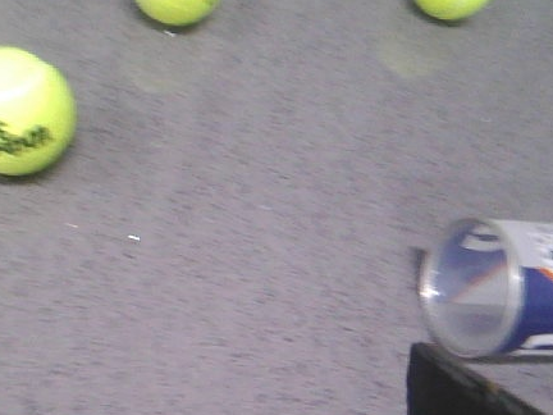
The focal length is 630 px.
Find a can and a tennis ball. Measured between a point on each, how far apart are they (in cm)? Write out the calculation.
Can: at (508, 288), depth ≈ 30.3 cm
Tennis ball: at (5, 103), depth ≈ 31.4 cm
Gap in the image plane ≈ 26.1 cm
Depth gap = 31.4 - 30.3 = 1.1 cm
Straight-line distance = √(gap in the image plane² + depth gap²) = √(26.1² + 1.1²) = 26.1 cm
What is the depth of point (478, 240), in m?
0.353
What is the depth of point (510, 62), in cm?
52.9
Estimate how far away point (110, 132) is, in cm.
39.5
